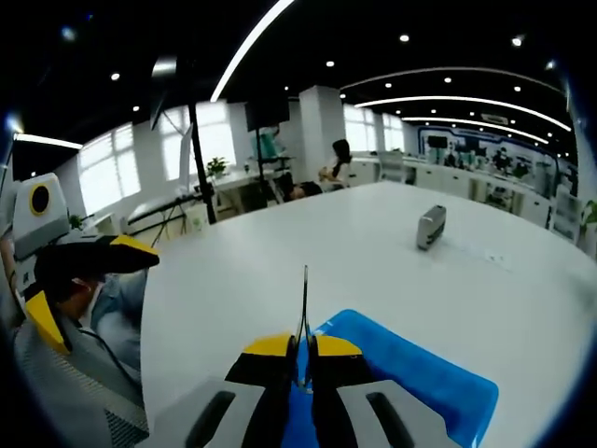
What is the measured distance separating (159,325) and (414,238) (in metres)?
0.506

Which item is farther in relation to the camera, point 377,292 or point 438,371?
point 377,292

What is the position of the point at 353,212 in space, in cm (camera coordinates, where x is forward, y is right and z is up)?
(57.2, 15.6, 7.9)

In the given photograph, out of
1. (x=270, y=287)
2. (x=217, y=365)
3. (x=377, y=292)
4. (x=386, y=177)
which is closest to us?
(x=217, y=365)

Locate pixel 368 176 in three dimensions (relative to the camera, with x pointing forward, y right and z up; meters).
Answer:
(2.953, 1.103, 1.005)

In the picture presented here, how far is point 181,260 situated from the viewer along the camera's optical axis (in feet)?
1.288

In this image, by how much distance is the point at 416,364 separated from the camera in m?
0.111

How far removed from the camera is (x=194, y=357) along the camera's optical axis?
172 mm

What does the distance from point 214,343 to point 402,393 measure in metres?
0.216

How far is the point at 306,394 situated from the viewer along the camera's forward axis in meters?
0.135

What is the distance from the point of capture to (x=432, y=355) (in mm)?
104

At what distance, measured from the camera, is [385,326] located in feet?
0.650

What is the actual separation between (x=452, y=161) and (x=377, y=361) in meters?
6.057

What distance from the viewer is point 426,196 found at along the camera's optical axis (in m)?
0.700

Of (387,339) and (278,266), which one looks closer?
(387,339)

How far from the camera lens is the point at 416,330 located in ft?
0.594

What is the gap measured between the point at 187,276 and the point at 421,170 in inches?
108.10
